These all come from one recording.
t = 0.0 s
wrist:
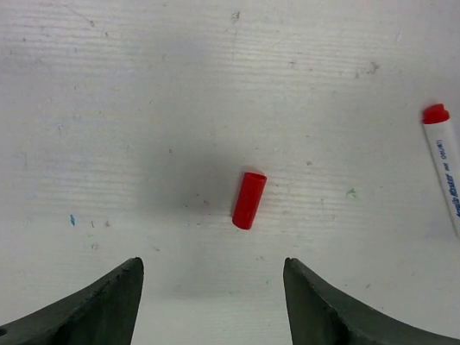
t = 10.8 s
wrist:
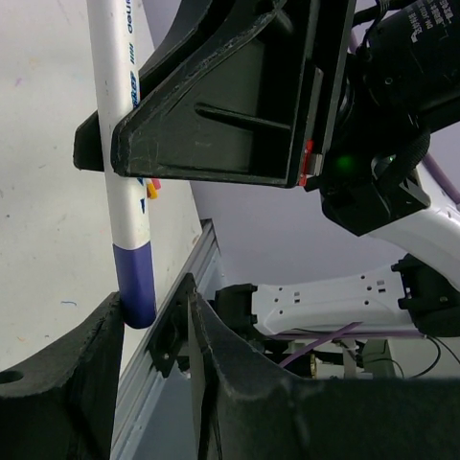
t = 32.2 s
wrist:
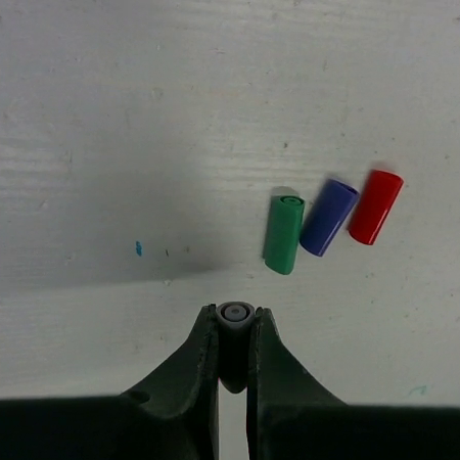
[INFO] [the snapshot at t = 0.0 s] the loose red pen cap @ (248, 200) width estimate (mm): 13
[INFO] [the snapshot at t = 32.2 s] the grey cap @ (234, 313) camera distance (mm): 135
